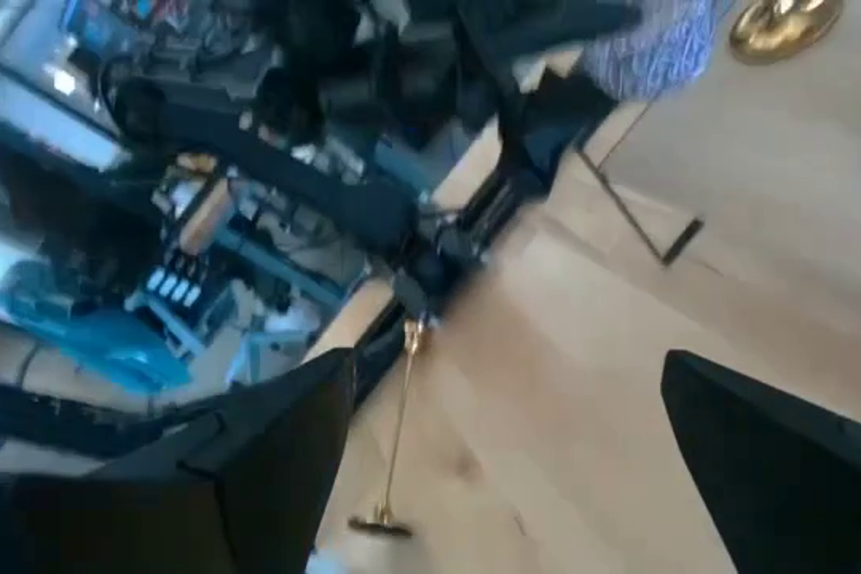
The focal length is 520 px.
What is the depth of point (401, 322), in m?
0.683
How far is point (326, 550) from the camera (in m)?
0.603
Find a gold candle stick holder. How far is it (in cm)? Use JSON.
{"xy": [782, 24], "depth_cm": 34.4}
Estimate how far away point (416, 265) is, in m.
0.656
